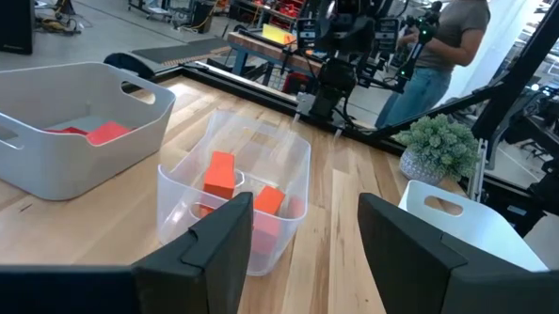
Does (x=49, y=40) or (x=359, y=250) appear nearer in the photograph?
(x=359, y=250)

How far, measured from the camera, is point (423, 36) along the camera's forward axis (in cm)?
57.1

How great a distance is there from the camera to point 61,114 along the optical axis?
405 mm

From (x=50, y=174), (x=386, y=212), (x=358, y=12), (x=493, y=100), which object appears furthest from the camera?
(x=493, y=100)

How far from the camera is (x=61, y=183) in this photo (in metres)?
0.290

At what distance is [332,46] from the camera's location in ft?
1.920

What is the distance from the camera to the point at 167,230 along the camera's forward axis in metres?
0.296

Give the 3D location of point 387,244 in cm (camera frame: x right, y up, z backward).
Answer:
(3.0, -2.5, -8.4)

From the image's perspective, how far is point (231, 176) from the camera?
1.041 ft

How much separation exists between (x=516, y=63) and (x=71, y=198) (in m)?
0.867

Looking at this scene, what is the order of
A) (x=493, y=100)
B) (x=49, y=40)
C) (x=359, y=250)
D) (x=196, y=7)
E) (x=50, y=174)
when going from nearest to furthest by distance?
1. (x=50, y=174)
2. (x=359, y=250)
3. (x=493, y=100)
4. (x=49, y=40)
5. (x=196, y=7)

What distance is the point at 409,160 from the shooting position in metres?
0.619

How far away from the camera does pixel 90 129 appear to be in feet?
1.377

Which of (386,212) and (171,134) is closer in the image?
(386,212)

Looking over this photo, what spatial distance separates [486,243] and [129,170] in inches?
18.95

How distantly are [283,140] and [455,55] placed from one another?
163.8 cm

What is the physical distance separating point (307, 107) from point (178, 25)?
419.0cm

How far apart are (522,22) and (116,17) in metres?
4.569

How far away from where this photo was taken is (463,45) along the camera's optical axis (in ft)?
5.379

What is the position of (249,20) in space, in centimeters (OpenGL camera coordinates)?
(-36.5, 169.4, -375.4)

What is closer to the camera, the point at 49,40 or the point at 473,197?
the point at 473,197

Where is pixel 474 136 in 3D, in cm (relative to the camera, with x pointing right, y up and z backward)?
(48.3, 5.0, -74.1)

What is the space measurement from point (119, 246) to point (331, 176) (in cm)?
35.3
